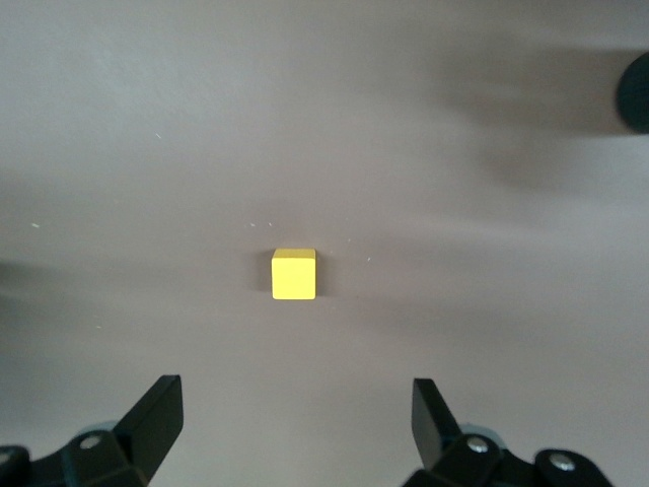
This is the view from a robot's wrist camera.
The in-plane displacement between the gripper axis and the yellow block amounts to 2.3 cm to the left and 0.5 cm up.
